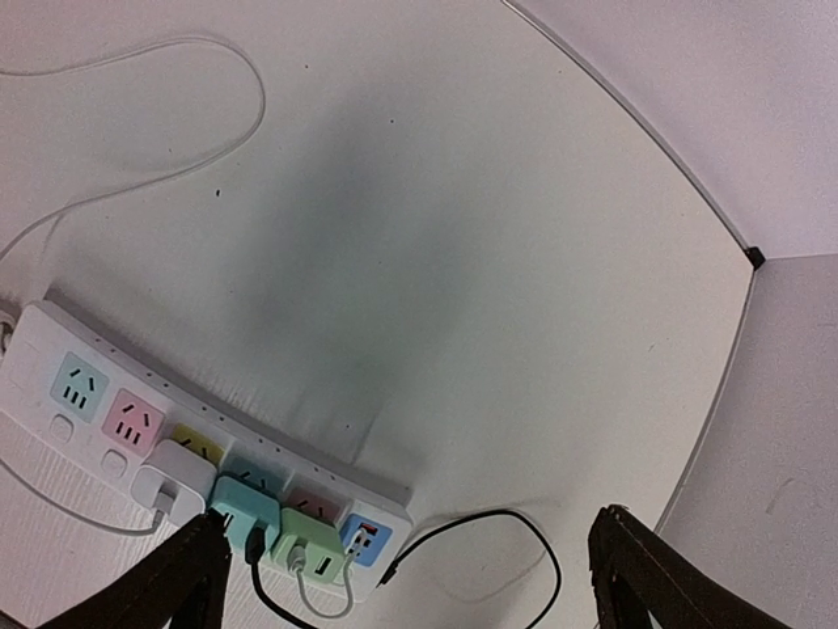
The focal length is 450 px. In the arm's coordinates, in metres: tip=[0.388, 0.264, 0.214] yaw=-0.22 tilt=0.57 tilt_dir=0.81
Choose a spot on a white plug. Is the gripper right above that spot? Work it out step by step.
White plug: pixel (173, 484)
Where the gripper would land: (309, 399)
Error right in the picture ≈ -0.082 m
Error up in the picture ≈ -0.031 m
Picture right, in the arm's axes = (cos(yaw), sin(yaw)) = (cos(-0.22), sin(-0.22)) = (0.976, -0.218)
Picture up, in the arm's axes = (-sin(yaw), cos(yaw)) = (0.218, 0.976)
Move = error right × picture right + error up × picture up = -0.082 × (0.976, -0.218) + (-0.031) × (0.218, 0.976) = (-0.087, -0.012) m
New position = tip + move = (0.388, 0.264) + (-0.087, -0.012) = (0.301, 0.252) m
Length of the move = √((-0.087)² + (-0.012)²) = 0.088 m
Lined up (within 0.02 m)? 0.088 ≥ 0.02, so no
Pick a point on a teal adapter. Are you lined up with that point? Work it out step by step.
Teal adapter: pixel (252, 510)
Where the gripper would land: (309, 399)
Error right in the picture ≈ -0.041 m
Error up in the picture ≈ -0.048 m
Picture right, in the arm's axes = (cos(yaw), sin(yaw)) = (cos(-0.22), sin(-0.22)) = (0.976, -0.218)
Picture up, in the arm's axes = (-sin(yaw), cos(yaw)) = (0.218, 0.976)
Move = error right × picture right + error up × picture up = -0.041 × (0.976, -0.218) + (-0.048) × (0.218, 0.976) = (-0.050, -0.038) m
New position = tip + move = (0.388, 0.264) + (-0.050, -0.038) = (0.338, 0.226) m
Length of the move = √((-0.050)² + (-0.038)²) = 0.063 m
Lined up (within 0.02 m)? 0.063 ≥ 0.02, so no
